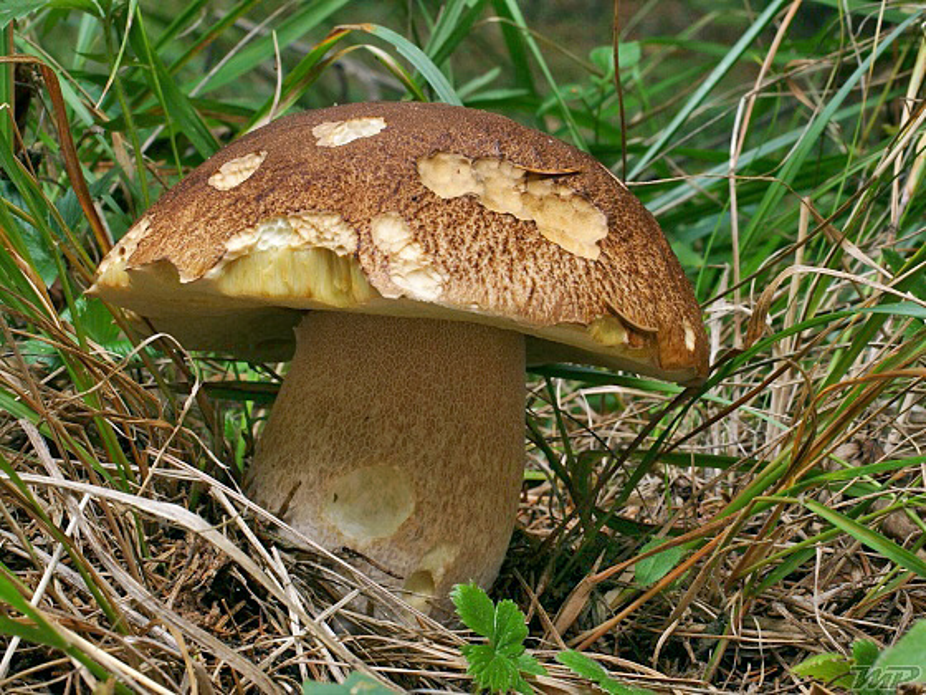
the mushroom at pixel (409, 311) width estimate: 14.1 centimeters.
true width of the mushroom stem: 6.8 centimeters.
